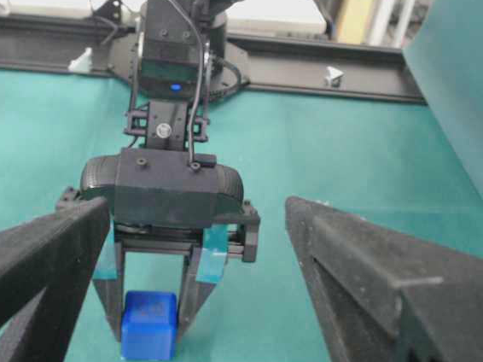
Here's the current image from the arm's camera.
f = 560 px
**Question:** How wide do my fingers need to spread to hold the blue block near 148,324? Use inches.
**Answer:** Somewhere near 1.5 inches.

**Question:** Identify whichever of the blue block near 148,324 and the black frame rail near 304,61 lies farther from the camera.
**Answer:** It would be the black frame rail.

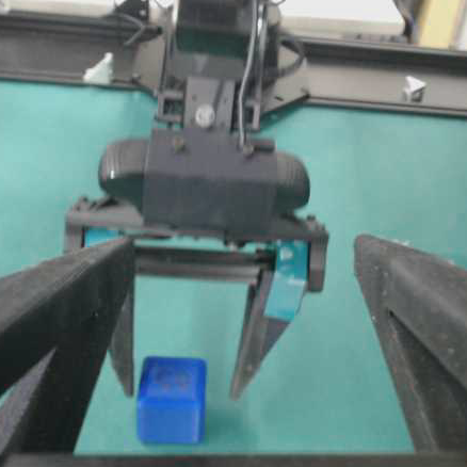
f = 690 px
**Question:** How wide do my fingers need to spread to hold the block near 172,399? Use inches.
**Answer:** Somewhere near 1.5 inches.

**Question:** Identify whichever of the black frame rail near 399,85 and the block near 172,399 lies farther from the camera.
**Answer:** It would be the black frame rail.

